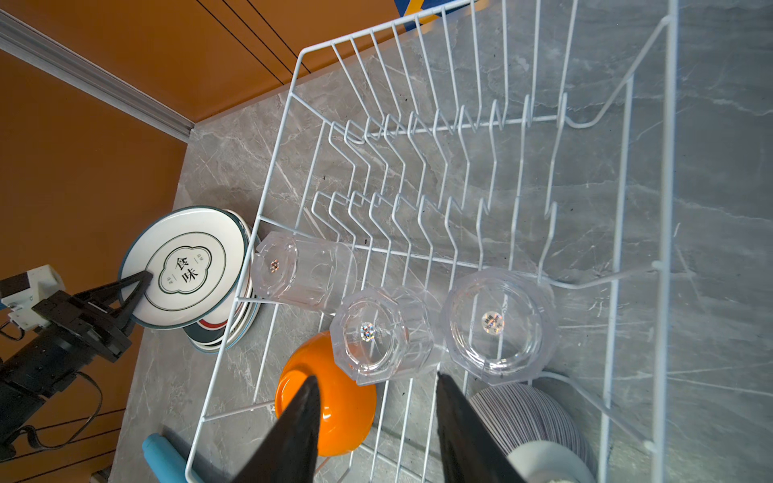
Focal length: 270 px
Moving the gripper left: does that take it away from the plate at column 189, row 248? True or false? False
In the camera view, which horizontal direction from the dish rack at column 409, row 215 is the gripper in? Left
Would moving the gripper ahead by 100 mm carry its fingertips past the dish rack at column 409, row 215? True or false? False
